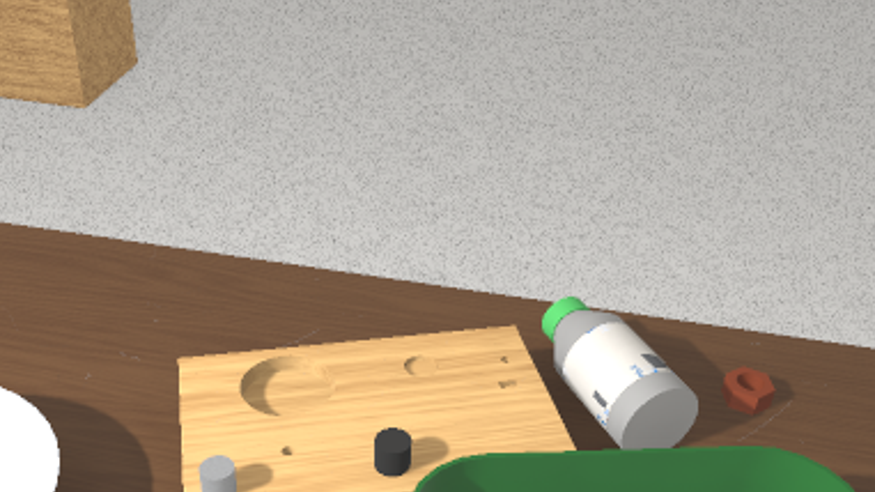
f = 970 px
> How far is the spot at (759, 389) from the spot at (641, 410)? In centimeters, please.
11.3
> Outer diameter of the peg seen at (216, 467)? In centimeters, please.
1.6
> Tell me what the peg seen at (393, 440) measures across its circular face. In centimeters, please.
1.8
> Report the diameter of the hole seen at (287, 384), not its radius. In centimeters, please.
4.9
